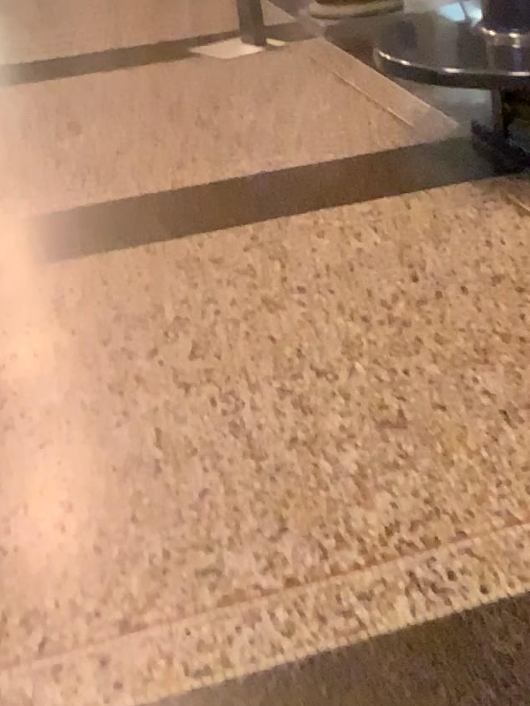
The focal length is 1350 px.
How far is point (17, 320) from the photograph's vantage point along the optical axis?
12.8 feet

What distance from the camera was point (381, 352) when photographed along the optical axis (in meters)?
3.41

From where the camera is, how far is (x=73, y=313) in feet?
12.7

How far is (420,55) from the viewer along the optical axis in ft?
14.4

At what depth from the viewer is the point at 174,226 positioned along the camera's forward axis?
175 inches

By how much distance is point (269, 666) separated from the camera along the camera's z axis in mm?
2352

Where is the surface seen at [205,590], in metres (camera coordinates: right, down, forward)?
(-0.11, 0.43, 2.57)

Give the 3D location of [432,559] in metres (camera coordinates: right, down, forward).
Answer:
(0.31, 0.38, 2.56)

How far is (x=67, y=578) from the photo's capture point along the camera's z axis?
2670 millimetres

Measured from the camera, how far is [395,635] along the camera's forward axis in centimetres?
238

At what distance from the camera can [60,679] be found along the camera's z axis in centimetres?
240
